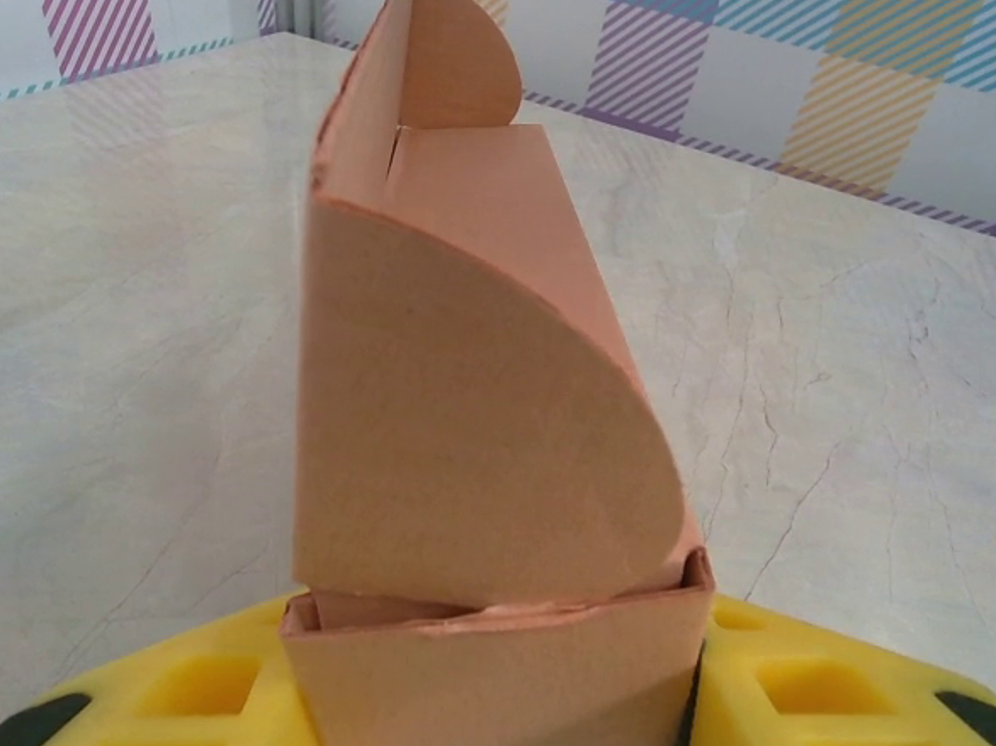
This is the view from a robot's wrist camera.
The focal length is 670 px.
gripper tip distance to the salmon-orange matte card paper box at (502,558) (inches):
1.5
